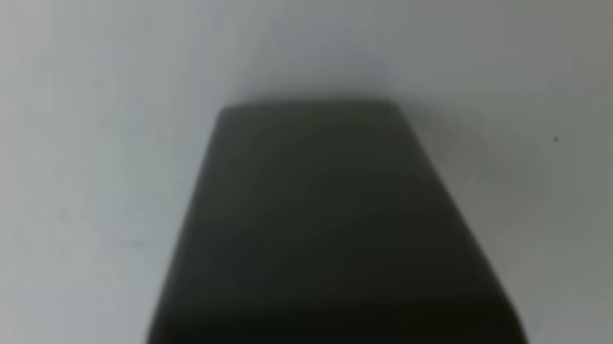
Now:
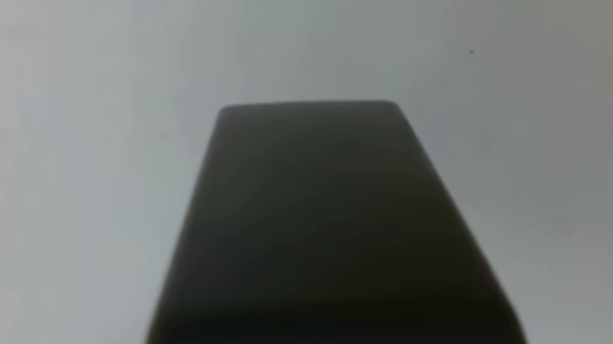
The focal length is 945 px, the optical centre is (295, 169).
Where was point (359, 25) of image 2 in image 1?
[418, 102]
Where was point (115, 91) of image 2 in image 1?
[94, 185]
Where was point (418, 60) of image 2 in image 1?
[495, 147]
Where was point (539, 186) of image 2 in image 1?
out of view
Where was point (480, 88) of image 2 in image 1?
[573, 183]
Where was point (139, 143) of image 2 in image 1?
[124, 250]
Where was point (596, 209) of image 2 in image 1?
out of view
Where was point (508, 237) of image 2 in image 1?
out of view
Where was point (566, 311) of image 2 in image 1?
out of view
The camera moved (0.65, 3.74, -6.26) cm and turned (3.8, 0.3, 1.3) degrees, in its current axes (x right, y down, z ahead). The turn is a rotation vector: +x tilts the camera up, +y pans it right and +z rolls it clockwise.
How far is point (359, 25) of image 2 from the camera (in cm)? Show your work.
Same point in image 1: (418, 102)
Lens distortion: small
Corrected for the turn = (418, 102) rotated by (-3.8, -0.3, -1.3) degrees = (412, 162)
Shift in y = 162 - 25 = 137 px
Pixels from centre = 162 - 169 = -7 px
Depth = (focal length * move down - pixels from centre * move ahead) / shift = (945 * 3.74 - (-7) * (-6.26)) / 137 = (3534.3 - 43.82) / 137 = 3490.48 / 137 = 25.5 cm
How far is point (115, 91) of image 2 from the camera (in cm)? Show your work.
Same point in image 1: (94, 185)
Lens distortion: small
Corrected for the turn = (94, 185) rotated by (-3.8, -0.3, -1.3) degrees = (89, 253)
Shift in y = 253 - 91 = 162 px
Pixels from centre = 253 - 169 = 84 px
Depth = (focal length * move down - pixels from centre * move ahead) / shift = (945 * 3.74 - 84 * (-6.26)) / 162 = (3534.3 - (-525.84)) / 162 = 4060.14 / 162 = 25.1 cm
